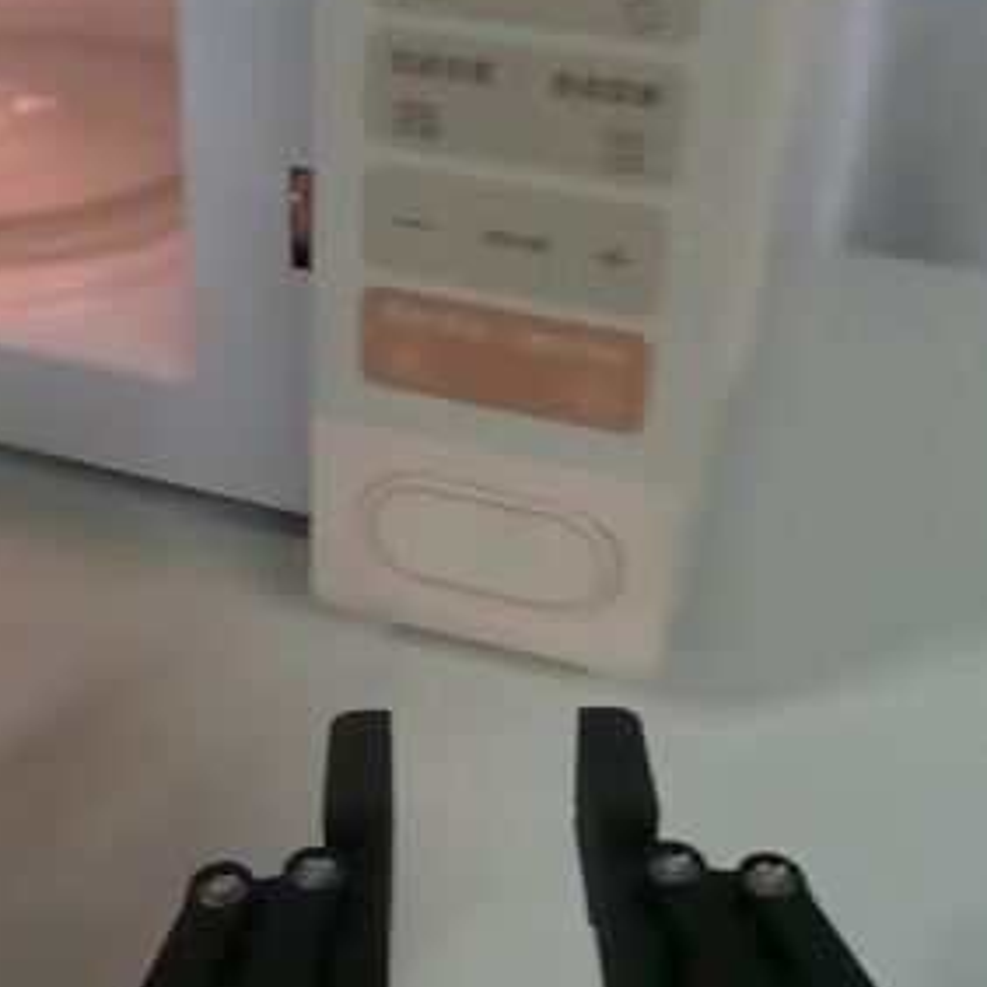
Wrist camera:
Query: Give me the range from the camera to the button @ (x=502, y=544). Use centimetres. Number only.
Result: 29.5
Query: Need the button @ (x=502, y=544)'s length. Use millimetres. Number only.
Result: 56
